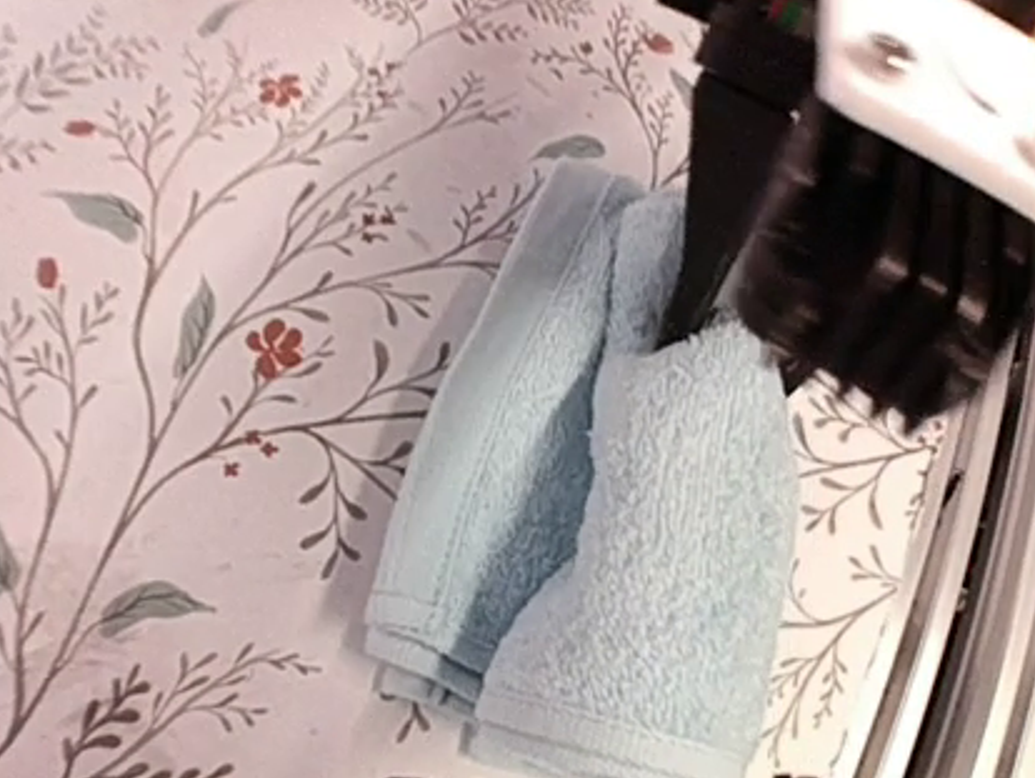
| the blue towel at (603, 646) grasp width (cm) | 8 |
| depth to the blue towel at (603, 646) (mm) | 148 |
